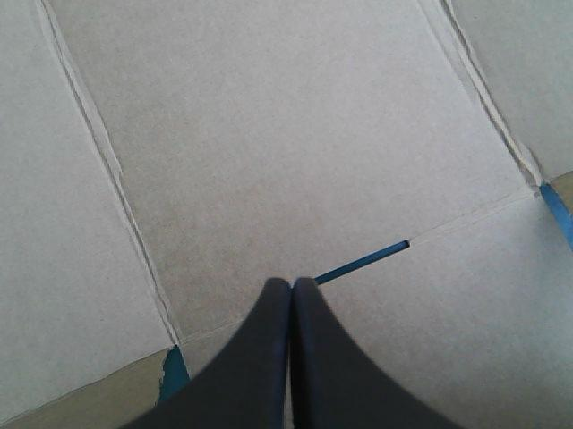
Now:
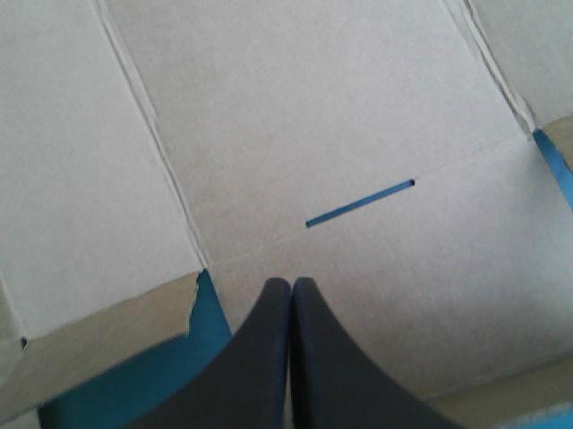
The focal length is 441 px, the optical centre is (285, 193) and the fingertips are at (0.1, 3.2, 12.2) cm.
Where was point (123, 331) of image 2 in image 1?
out of view
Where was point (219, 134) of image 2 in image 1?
[191, 189]
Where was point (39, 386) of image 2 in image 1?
out of view
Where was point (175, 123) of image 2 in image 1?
[141, 177]
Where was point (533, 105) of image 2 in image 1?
[539, 155]
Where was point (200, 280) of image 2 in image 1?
[170, 359]
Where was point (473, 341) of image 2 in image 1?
out of view
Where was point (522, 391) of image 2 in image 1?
out of view
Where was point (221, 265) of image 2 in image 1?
[194, 341]
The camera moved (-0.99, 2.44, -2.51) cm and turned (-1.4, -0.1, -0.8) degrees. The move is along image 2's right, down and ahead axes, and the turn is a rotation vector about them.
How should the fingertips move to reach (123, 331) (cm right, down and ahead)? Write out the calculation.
Same point in image 1: out of view, so can't triangulate
Depth by eye ≈ 20.6 cm
Right of the camera = (x - centre x) * depth / focal length = (123 - 285) * 20.6 / 441 = -7.6 cm
Down from the camera = (y - centre y) * depth / focal length = (331 - 193) * 20.6 / 441 = 6.4 cm
Offset = (right, down, depth) - fingertips = (-7.6, 6.4, 20.6) - (0.1, 3.2, 12.2) = (-7.7, 3.2, 8.4) cm
Between the fingers? no
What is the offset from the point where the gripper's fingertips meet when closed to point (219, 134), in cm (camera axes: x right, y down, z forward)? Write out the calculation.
Same point in image 1: (191, 189)
Lens distortion: small
Without the rotation = (191, 189) rotated by (1.4, 0.1, 0.8) degrees = (192, 177)
Parallax in y = 177 - 134 = 43 px
Pixels from centre = 177 - 193 = -16 px
Depth = (focal length * move down - pixels from centre * move ahead) / parallax = (441 * 2.44 - (-16) * (-2.51)) / 43 = (1076.04 - 40.16) / 43 = 1035.88 / 43 = 24.1 cm
Right of the camera = (x - centre x) * depth / focal length = (219 - 285) * 24.1 / 441 = -3.6 cm
Down from the camera = (y - centre y) * depth / focal length = (134 - 193) * 24.1 / 441 = -3.2 cm
Offset = (right, down, depth) - fingertips = (-3.6, -3.2, 24.1) - (0.1, 3.2, 12.2) = (-3.7, -6.4, 11.9) cm
Between the fingers? no
